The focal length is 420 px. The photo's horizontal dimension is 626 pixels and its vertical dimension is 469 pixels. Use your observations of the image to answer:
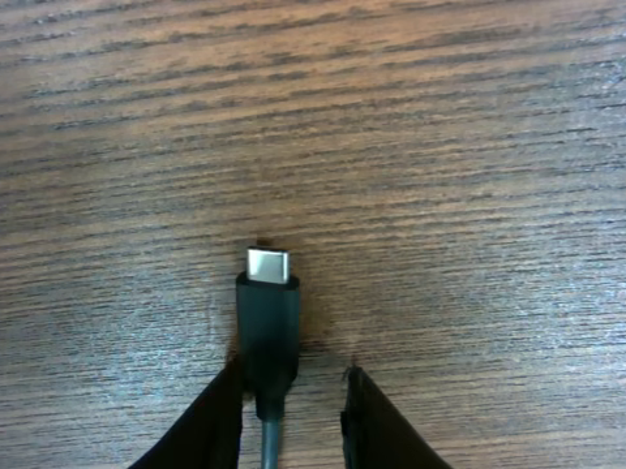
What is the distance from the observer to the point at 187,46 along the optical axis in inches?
2.66

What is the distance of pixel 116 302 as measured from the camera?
0.279 feet

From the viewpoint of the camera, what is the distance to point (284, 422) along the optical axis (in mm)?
98

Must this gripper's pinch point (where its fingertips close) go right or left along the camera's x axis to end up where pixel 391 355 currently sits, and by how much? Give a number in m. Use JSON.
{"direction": "right", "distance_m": 0.021}

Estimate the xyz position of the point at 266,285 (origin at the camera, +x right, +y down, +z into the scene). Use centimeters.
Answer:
(-0.9, 1.0, 8.1)

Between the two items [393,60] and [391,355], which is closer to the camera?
[393,60]

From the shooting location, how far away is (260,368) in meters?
0.088

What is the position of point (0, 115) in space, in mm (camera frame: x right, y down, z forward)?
(-54, -21, 70)

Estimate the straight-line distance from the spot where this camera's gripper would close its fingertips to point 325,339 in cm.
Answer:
1.5

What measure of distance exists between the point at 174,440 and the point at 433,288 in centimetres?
5.4

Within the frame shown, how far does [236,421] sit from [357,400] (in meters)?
0.025

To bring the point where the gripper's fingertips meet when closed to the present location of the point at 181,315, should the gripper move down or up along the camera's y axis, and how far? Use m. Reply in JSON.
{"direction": "up", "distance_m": 0.018}

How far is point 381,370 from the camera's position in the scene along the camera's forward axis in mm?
93

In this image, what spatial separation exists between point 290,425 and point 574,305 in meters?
0.066

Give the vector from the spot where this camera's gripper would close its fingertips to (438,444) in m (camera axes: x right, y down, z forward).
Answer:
(0.034, 0.015, 0.007)

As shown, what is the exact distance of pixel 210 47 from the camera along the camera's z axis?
6.8 centimetres

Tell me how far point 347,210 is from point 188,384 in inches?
2.09

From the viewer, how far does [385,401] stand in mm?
76

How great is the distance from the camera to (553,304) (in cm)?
8.7

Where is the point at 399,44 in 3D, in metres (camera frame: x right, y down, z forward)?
(0.014, -0.031, 0.068)

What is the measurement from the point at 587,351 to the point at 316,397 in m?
0.059

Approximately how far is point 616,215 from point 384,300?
4.6cm

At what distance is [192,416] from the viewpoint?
0.068m
